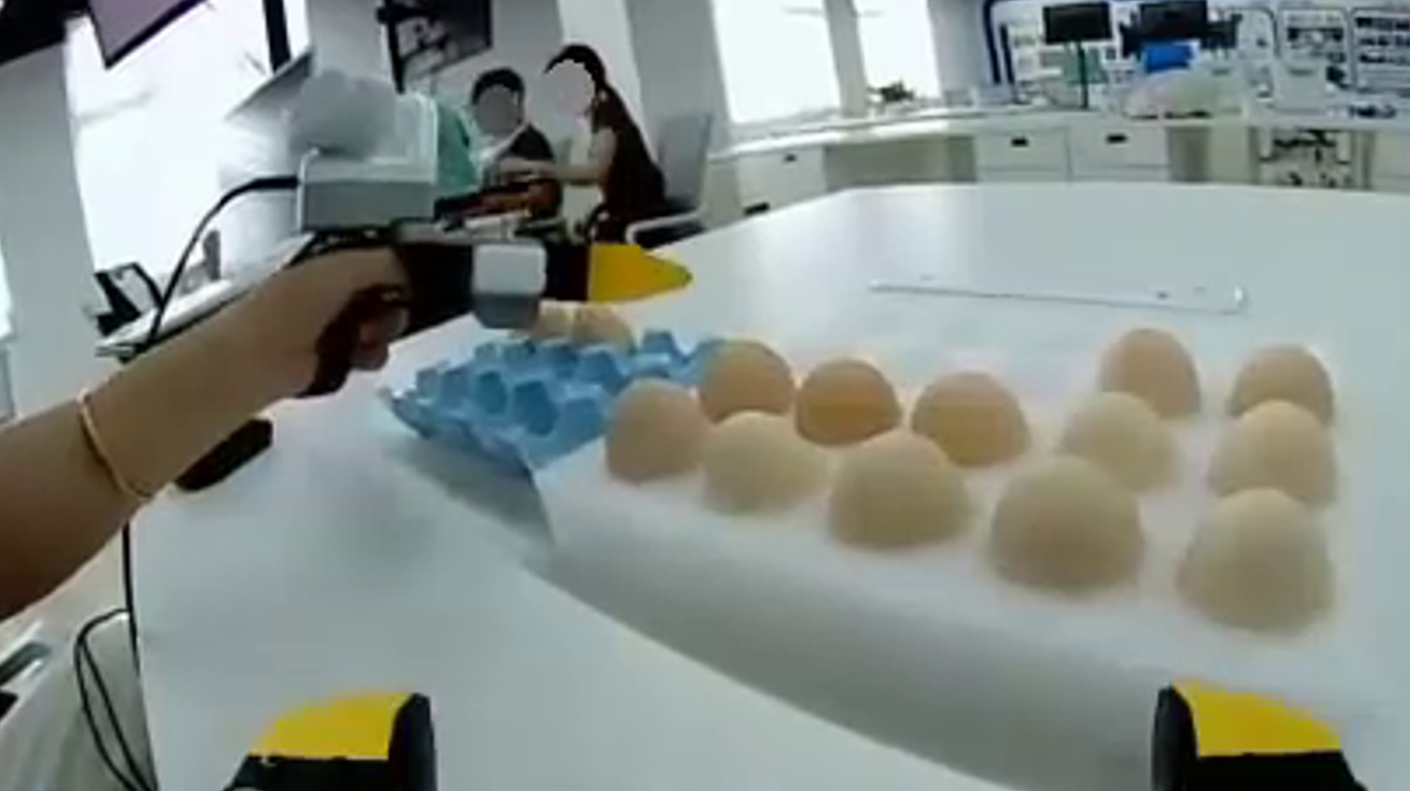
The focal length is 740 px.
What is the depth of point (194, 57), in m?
3.131
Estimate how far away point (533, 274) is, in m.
0.325
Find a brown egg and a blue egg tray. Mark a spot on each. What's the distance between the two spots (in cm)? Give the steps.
Brown egg: at (844, 400), depth ≈ 27.9 cm
Blue egg tray: at (519, 400), depth ≈ 37.8 cm
Difference in the image plane ≈ 16.6 cm
Depth difference = 37.8 - 27.9 = 9.9 cm
Total distance = √(difference in the image plane² + depth difference²) = √(16.6² + 9.9²) = 19.3 cm
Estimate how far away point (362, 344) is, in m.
0.321
